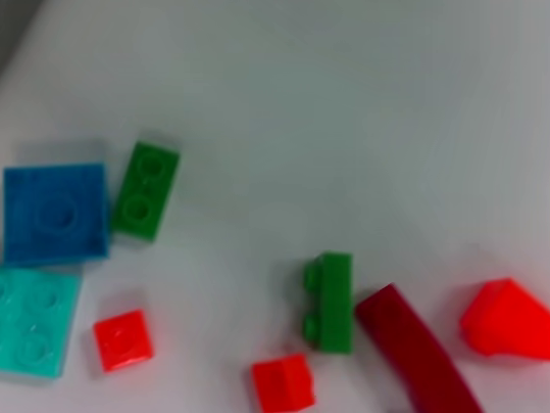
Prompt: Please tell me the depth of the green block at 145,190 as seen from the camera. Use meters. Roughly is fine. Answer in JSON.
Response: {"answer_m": 0.20}

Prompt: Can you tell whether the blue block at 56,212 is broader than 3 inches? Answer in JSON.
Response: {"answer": false}

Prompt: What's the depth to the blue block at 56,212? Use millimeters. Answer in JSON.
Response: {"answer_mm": 200}

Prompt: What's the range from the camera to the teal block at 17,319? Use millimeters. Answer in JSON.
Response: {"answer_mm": 191}

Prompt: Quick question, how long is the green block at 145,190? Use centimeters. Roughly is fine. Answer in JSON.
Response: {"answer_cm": 3}

